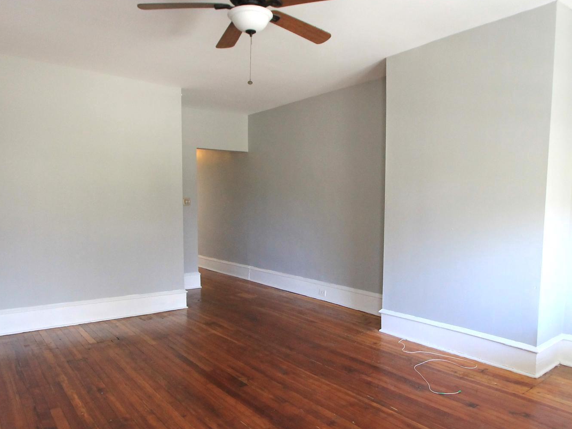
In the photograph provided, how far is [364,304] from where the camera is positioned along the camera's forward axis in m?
4.93

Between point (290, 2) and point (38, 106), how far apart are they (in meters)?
3.25

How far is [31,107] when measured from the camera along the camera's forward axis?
430cm

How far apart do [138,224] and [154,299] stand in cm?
95

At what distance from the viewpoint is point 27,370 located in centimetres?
323

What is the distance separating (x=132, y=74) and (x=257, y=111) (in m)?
2.30

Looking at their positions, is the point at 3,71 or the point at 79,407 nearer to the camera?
the point at 79,407

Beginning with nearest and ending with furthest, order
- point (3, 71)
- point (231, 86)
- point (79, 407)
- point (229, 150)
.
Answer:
point (79, 407) → point (3, 71) → point (231, 86) → point (229, 150)

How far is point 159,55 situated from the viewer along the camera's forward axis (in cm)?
405

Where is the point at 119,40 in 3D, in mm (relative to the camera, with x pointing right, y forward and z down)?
(-1446, 3680, -1517)

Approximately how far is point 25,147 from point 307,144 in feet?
10.9

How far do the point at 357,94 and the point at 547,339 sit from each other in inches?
132

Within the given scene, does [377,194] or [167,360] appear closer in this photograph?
[167,360]

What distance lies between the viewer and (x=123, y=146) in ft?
15.9

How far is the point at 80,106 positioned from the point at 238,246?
346cm

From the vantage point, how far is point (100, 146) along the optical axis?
185 inches

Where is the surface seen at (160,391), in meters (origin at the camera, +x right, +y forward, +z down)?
(-0.89, 2.82, 1.27)

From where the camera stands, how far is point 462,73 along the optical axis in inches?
135

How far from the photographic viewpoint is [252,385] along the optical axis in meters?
2.90

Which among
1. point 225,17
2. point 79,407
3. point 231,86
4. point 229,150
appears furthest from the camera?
point 229,150

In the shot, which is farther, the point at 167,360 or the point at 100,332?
the point at 100,332

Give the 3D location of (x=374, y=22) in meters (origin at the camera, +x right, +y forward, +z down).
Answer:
(0.71, 3.24, -1.51)

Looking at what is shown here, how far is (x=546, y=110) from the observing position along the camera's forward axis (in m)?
2.91
